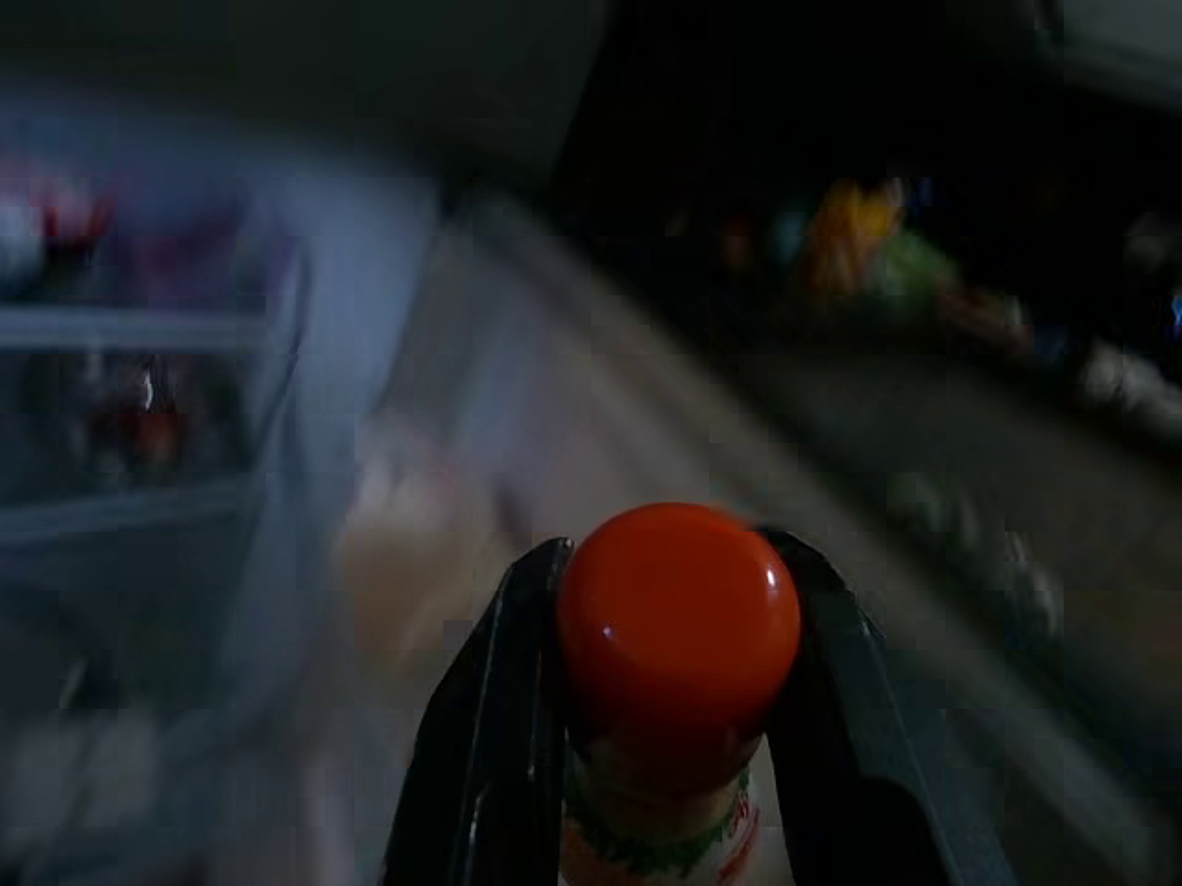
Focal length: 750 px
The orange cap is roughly 0.024 m across.
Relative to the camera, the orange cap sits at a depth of 0.075 m.
